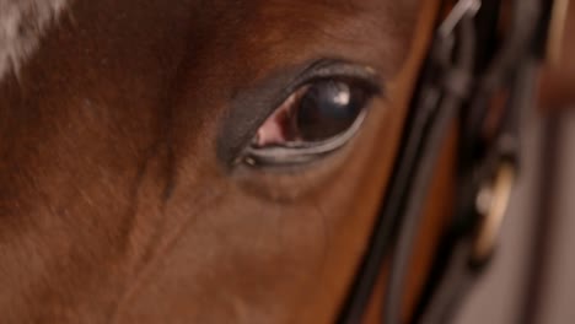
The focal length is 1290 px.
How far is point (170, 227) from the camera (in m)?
0.454
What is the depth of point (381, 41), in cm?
45.6
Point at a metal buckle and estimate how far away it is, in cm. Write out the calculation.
Location: (493, 210)
Endpoints: (478, 262), (506, 162)
Span in pixels = √((506 - 478)² + (262 - 162)²) = 104 px
Actual span ≈ 4.2 cm
Depth = focal length × actual span / span in pixels = 1290 × 4.2 / 104 = 52.1 cm
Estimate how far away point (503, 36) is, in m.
0.512
